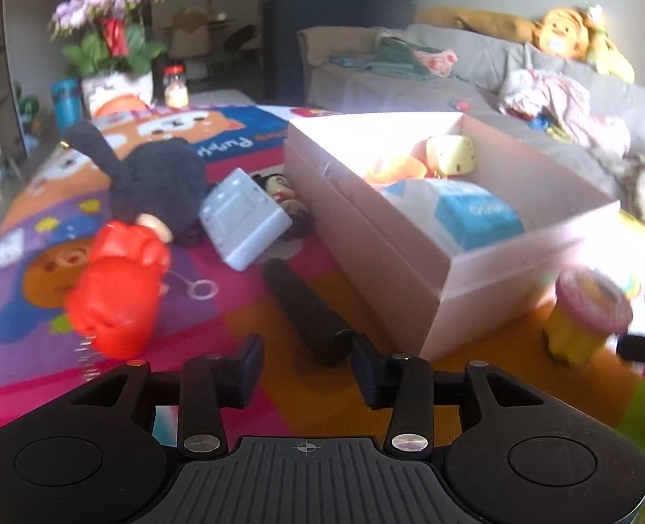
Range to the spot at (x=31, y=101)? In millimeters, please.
roughly 1799 millimeters
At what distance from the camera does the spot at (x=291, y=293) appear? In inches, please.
roughly 7.4 inches
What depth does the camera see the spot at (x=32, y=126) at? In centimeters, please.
roughly 196.3 centimeters
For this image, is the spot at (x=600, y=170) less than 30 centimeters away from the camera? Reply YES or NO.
NO
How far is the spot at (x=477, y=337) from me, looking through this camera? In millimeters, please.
roughly 182 millimeters
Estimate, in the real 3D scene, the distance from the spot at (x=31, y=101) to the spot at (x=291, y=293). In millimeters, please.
roughly 3017 millimeters
